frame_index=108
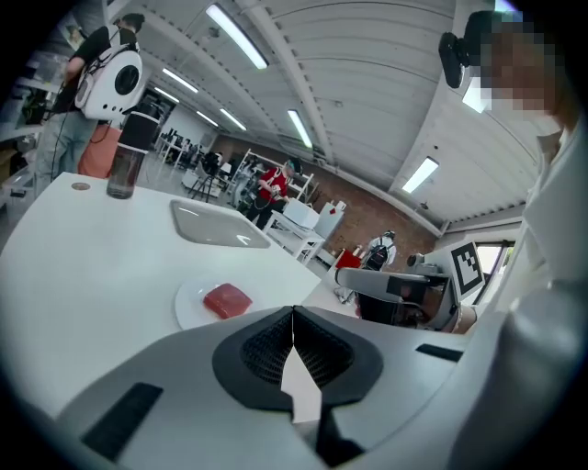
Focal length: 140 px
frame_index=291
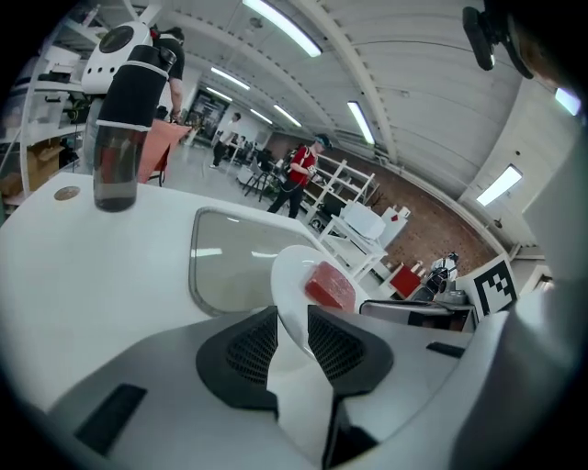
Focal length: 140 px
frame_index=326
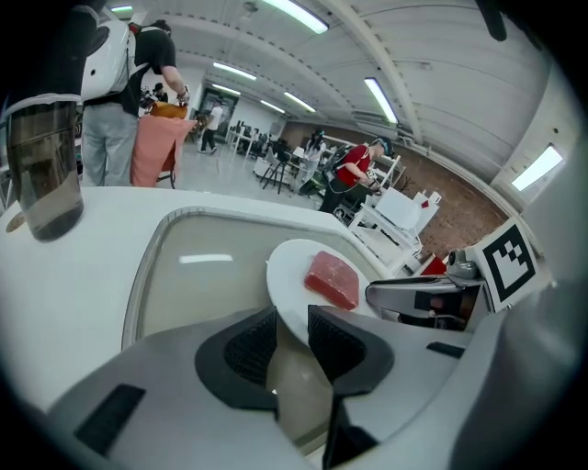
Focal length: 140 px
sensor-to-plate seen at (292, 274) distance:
0.15 metres
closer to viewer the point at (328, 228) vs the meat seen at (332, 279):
the meat seen at (332, 279)
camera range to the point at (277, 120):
4.51 metres
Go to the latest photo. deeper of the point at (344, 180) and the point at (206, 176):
the point at (206, 176)
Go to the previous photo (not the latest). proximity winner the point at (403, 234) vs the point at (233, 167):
the point at (403, 234)
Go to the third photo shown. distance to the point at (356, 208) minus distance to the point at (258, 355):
3.07 metres
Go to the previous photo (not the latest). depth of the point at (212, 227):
0.25 metres
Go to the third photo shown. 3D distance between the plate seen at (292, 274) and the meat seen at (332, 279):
0.04 metres
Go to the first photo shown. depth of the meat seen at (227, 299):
0.20 metres
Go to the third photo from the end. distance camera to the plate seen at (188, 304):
0.16 metres
